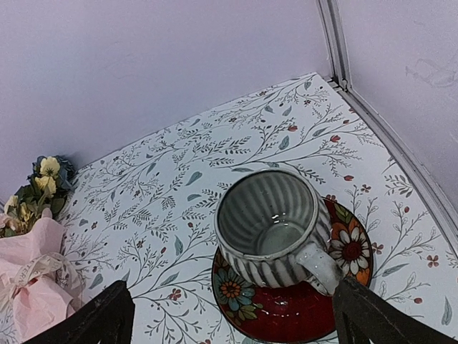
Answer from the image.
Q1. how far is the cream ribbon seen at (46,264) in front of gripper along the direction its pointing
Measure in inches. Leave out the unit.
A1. 5.0

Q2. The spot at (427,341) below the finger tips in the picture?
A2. Yes

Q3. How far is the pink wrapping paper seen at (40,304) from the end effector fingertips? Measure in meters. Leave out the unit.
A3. 0.342

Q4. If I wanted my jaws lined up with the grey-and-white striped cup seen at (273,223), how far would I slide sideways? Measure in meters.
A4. right by 0.045

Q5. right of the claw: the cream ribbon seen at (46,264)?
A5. No

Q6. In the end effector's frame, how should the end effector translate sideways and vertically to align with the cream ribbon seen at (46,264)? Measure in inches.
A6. left by 10.9, down by 6.3

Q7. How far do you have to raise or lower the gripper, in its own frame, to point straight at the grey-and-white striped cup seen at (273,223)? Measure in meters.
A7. down by 0.071

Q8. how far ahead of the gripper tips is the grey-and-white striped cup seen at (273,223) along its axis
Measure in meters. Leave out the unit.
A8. 0.141

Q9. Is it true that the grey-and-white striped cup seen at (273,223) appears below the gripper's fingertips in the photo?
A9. No

